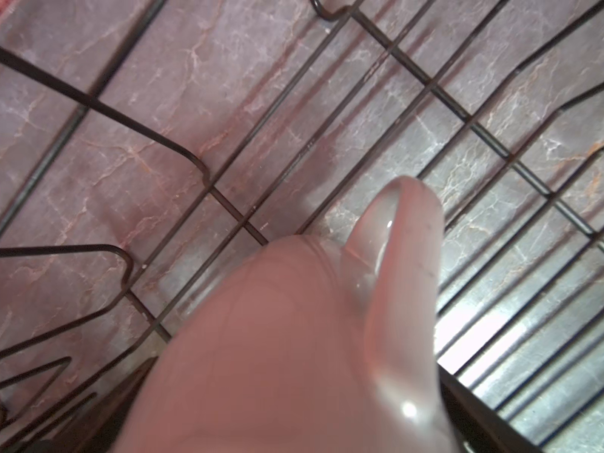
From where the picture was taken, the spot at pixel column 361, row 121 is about 150 mm away.
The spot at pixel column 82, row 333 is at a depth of 168 mm.
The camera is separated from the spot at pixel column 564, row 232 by 148 mm.
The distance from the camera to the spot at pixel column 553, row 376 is 153 mm.
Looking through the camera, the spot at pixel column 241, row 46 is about 151 mm away.
